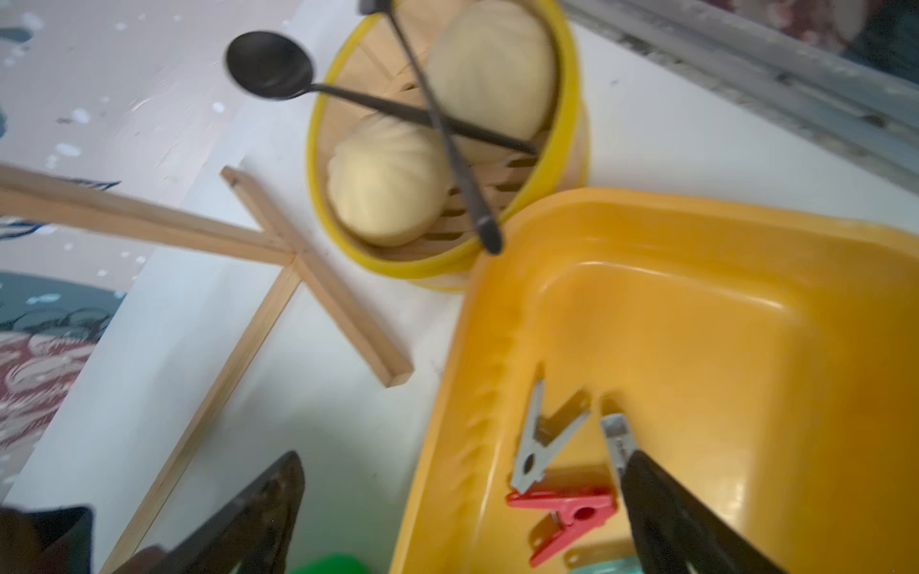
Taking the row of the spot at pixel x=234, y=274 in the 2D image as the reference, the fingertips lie below it.
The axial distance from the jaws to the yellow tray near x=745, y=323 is 66mm.
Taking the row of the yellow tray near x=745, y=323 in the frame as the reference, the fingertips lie below it.
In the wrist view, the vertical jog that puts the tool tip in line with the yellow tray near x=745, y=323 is 5mm up.
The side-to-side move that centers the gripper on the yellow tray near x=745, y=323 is 132mm to the right.
